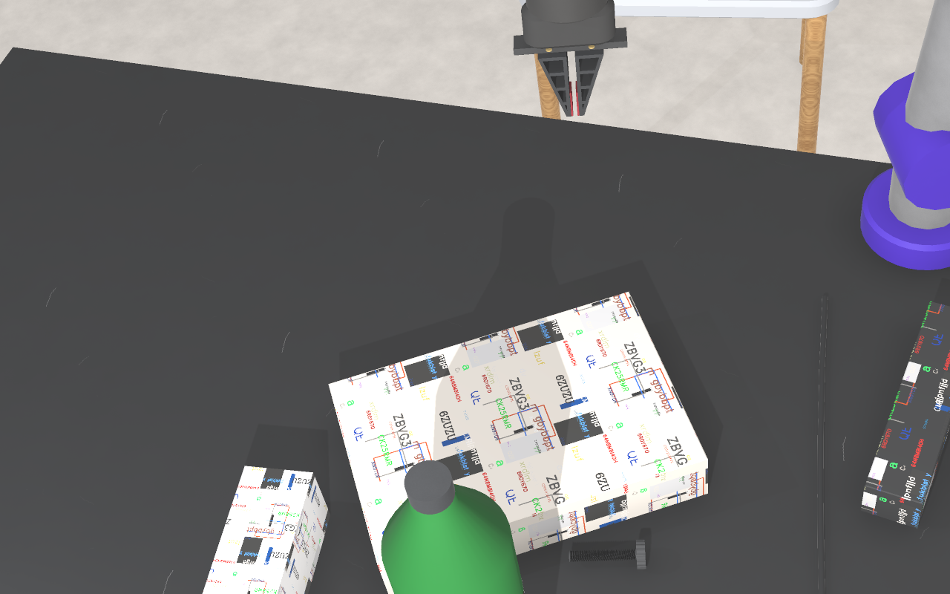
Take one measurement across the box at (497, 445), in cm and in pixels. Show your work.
Physical size ~ 28.3 cm
Opposite edges: (357, 490), (674, 389)
Apparent size = sqrt((674 - 357)**2 + (490 - 389)**2) = 333 px
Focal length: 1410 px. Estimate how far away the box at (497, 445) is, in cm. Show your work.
Depth = focal length * physical size / apparent size = 1410 * 28.3 / 333 = 119.8 cm
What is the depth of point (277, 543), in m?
1.145
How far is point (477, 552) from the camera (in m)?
0.909
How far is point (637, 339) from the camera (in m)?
1.246
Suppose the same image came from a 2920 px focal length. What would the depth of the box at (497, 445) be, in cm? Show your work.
Depth = focal length * physical size / apparent size = 2920 * 28.3 / 333 = 248.2 cm
